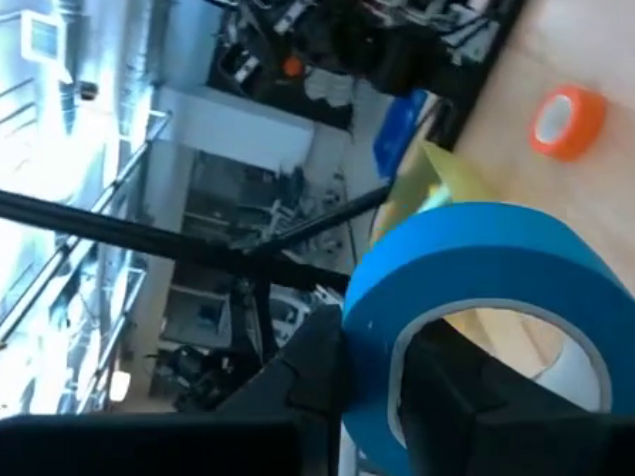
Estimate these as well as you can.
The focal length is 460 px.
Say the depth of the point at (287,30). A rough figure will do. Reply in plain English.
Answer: 45 centimeters from the camera.
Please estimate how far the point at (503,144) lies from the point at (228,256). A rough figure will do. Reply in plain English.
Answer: About 44 centimeters apart.
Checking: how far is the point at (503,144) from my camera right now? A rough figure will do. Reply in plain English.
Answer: I'd estimate 53 centimeters.
